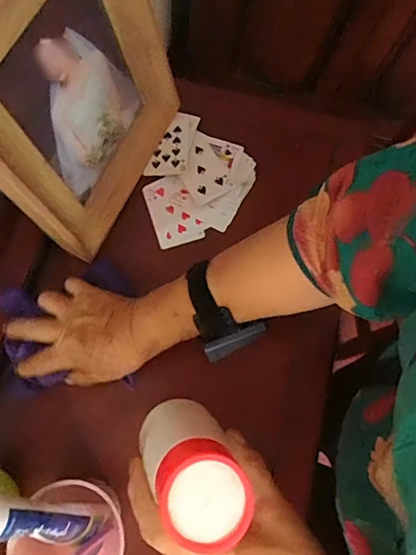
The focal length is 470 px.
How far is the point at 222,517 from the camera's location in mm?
302

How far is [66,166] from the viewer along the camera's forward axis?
0.475m

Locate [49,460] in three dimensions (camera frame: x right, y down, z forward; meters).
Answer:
(-0.174, 0.197, 0.518)

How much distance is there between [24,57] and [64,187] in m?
0.139

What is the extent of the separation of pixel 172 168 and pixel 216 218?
0.279ft

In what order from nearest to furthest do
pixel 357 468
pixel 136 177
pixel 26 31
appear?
1. pixel 26 31
2. pixel 357 468
3. pixel 136 177

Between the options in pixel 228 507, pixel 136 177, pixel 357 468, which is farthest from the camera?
pixel 136 177

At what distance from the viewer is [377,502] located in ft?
1.342

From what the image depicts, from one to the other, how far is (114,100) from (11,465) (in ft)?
1.348

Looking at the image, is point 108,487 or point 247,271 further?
point 108,487

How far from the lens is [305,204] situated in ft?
1.233

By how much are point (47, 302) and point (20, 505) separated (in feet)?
0.686

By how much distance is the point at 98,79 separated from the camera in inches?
18.75

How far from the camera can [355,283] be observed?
0.352m

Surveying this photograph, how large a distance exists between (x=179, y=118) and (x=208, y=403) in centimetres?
36.5

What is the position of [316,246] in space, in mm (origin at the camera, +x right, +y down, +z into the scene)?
(82, -25, 363)

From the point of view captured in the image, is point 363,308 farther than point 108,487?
No

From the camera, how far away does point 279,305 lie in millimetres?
417

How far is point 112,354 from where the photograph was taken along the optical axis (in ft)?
1.514

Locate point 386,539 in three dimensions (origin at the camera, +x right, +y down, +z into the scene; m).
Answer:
(0.138, 0.203, 0.395)

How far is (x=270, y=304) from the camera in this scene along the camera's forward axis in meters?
0.417

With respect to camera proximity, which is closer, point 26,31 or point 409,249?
point 409,249

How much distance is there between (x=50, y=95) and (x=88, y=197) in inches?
5.34
